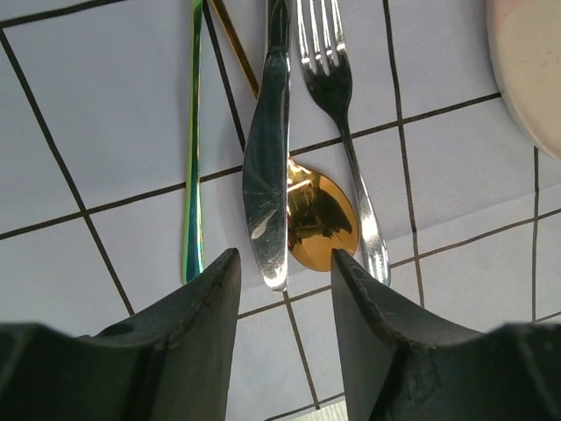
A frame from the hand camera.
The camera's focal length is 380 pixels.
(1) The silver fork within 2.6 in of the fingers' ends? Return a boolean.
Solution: False
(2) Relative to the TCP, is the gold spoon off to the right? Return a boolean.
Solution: True
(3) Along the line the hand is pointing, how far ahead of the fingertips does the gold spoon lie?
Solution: About 1.5 in
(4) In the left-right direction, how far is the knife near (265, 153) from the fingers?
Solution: Left by 0.4 in
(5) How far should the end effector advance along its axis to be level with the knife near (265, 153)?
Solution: About 2.1 in
